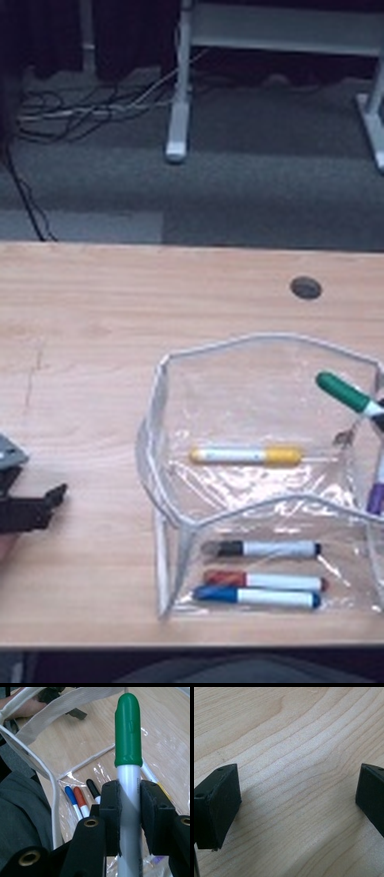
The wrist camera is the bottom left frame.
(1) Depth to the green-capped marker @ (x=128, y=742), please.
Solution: 106mm.
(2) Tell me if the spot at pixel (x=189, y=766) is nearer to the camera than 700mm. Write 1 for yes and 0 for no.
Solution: 1
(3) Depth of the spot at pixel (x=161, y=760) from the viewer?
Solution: 366mm.
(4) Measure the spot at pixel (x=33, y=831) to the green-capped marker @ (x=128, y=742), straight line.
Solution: 331mm.
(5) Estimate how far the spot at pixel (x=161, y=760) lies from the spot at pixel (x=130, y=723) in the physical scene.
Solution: 285mm.
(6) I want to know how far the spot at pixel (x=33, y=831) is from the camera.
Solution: 373mm.
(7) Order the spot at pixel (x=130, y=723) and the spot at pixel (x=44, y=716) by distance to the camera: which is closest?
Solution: The spot at pixel (x=130, y=723).
